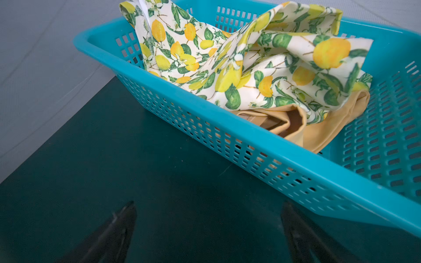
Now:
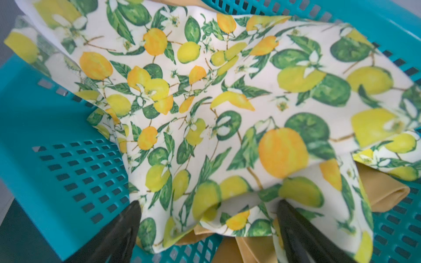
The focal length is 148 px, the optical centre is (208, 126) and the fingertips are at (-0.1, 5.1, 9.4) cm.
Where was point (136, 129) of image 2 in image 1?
[173, 78]
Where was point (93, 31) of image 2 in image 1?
[163, 11]
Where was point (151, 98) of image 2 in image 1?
[184, 63]
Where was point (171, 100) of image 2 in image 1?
[197, 65]
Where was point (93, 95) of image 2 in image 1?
[147, 52]
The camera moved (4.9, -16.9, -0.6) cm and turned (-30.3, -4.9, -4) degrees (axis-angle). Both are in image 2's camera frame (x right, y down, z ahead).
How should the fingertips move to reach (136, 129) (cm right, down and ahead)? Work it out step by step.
In image 1: (173, 78)
Lens distortion: small
With the camera's turn undone = (173, 78) rotated by (30.3, 4.9, 4) degrees = (183, -41)
Disparity in y = -41 - 129 = -170 px
Pixels from centre = -41 - 126 = -167 px
Depth = (focal length * move down - pixels from centre * move ahead) / disparity = (148 * (-16.9) - (-167) * (-0.6)) / (-170) = (-2501.2 - 100.2) / (-170) = -2601.4 / (-170) = 15.3 cm
Right of the camera = (x - centre x) * depth / focal length = (136 - 208) * 15.3 / 148 = -7.4 cm
Down from the camera = (y - centre y) * depth / focal length = (129 - 126) * 15.3 / 148 = 0.3 cm
From the fingertips = (right, down, depth) - fingertips = (-7.4, 0.3, 15.3) - (-0.1, 5.1, 9.4) = (-7.3, -4.8, 5.9) cm
Between the fingers? no
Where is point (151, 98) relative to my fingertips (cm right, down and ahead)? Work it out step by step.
In image 1: (184, 63)
Lens distortion: small
With the camera's turn undone = (184, 63) rotated by (30.3, 4.9, 4) degrees = (198, -73)
Disparity in y = -73 - 98 = -171 px
Pixels from centre = -73 - 126 = -199 px
Depth = (focal length * move down - pixels from centre * move ahead) / disparity = (148 * (-16.9) - (-199) * (-0.6)) / (-171) = (-2501.2 - 119.4) / (-171) = -2620.6 / (-171) = 15.3 cm
Right of the camera = (x - centre x) * depth / focal length = (151 - 208) * 15.3 / 148 = -5.9 cm
Down from the camera = (y - centre y) * depth / focal length = (98 - 126) * 15.3 / 148 = -2.9 cm
From the fingertips = (right, down, depth) - fingertips = (-5.9, -2.9, 15.3) - (-0.1, 5.1, 9.4) = (-5.8, -8.0, 5.9) cm
Between the fingers? no
